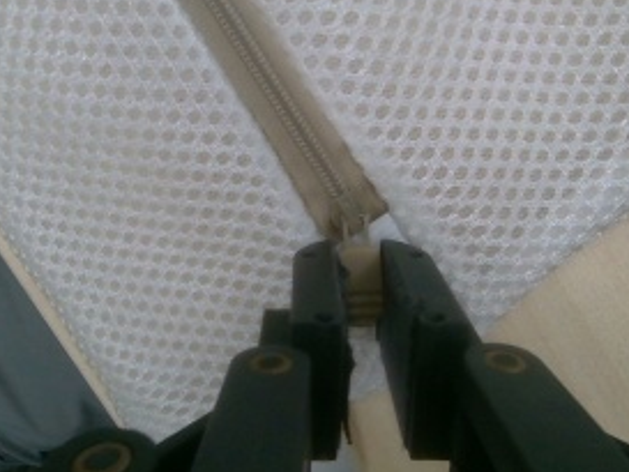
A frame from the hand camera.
dist the zipper at (284, 118) to the surface at (17, 330)?
[1] 5.8 in
[2] 22.2 in
[3] 11.4 in
[4] 43.3 in
Answer:
1
Measure the surface at (40, 215) to the surface at (567, 88), straight line.
[1] 3.8 in
[2] 7.5 in
[3] 10.5 in
[4] 5.3 in
Answer:
4
Could you work out the distance between the surface at (487, 155) and the surface at (537, 97)?
[1] 0.7 in
[2] 1.8 in
[3] 1.1 in
Answer:
1
Say whether the surface at (289, 95) is located less than 4 in from the camera that shot this.
[1] Yes
[2] No
Answer:
2
What distance is there between the surface at (289, 95) and the surface at (148, 222)?
[1] 1.1 in
[2] 1.9 in
[3] 3.0 in
[4] 5.0 in
Answer:
2
I need to know which is nearer the camera, the zipper at (284, 118) or the surface at (17, 330).
[1] the surface at (17, 330)
[2] the zipper at (284, 118)
Answer:
2
Depth reading at the surface at (537, 97)?
[1] 6.9 in
[2] 4.7 in
Answer:
2
Is the surface at (148, 222) in excess of 2 in from the lens?
[1] Yes
[2] No
Answer:
1
